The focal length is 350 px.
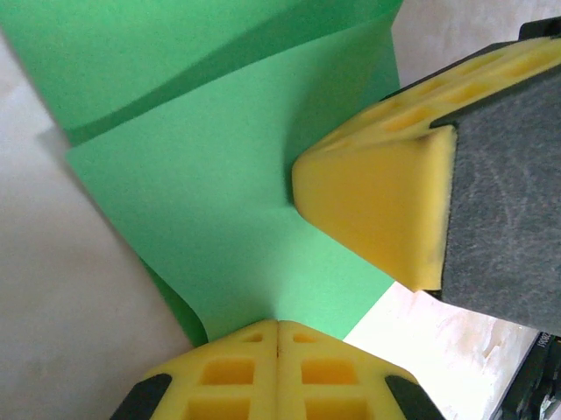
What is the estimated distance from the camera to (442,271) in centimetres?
6.7

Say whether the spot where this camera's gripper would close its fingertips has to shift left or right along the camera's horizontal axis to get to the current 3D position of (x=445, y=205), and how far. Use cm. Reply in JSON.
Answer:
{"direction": "right", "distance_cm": 3.0}

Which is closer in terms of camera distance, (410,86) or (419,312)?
(410,86)

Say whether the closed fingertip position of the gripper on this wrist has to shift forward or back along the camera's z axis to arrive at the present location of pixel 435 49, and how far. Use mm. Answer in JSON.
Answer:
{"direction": "forward", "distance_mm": 33}

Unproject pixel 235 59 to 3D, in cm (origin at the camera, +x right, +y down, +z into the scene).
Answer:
(-0.9, -3.4, 7.5)

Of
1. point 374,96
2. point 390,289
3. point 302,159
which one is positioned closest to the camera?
point 302,159

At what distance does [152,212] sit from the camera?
6.7 cm

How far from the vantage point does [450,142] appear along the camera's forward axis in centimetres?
5.7

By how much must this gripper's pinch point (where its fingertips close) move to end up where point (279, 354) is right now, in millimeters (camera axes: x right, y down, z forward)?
(0, -4, -21)

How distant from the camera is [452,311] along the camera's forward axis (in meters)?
0.177

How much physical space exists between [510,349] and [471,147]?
0.284m

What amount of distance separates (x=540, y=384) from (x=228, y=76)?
1.307 ft

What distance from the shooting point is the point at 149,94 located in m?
0.065

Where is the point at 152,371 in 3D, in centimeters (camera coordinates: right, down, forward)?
(-2.3, 3.0, 6.5)

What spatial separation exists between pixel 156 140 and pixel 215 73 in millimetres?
20

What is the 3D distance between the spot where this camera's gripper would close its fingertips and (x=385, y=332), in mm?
62

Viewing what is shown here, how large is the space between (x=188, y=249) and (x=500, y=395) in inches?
12.14

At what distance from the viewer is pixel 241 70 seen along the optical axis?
0.075 m

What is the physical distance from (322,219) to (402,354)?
99 mm

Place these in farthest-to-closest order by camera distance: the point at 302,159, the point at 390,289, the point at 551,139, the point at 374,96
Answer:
the point at 390,289, the point at 374,96, the point at 302,159, the point at 551,139

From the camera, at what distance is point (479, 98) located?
0.061 m

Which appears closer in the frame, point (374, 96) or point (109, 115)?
point (109, 115)

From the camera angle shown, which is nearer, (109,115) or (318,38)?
(109,115)

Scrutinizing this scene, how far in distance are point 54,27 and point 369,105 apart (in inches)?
3.20

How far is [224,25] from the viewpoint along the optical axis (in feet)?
0.237

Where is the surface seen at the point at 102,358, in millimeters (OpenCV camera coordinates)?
(-34, 29, 67)

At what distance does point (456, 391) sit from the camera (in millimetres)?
202
